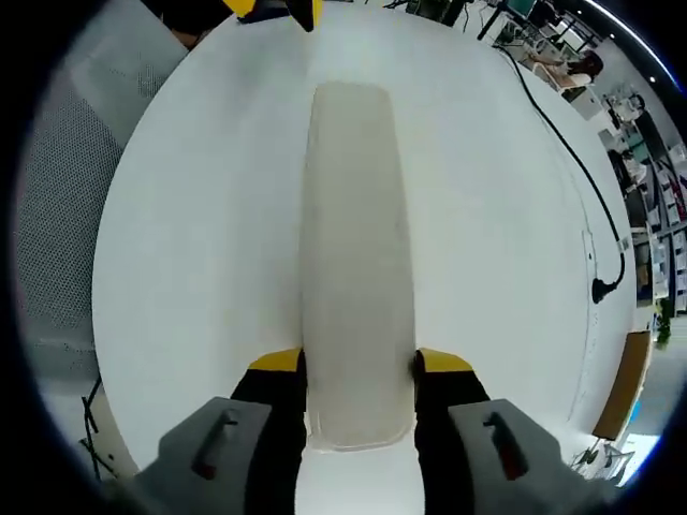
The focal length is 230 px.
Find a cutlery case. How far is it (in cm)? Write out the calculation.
Pixel: (357, 247)
Opposite edges: (301, 267), (411, 265)
Apparent size = sqrt((411 - 301)**2 + (267 - 265)**2) = 110 px
Actual size ~ 5.6 cm
Distance from the camera = focal length * actual size / apparent size = 230 * 5.6 / 110 = 11.7 cm
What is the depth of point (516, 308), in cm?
15.2
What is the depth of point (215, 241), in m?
0.13
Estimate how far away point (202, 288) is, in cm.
11.9
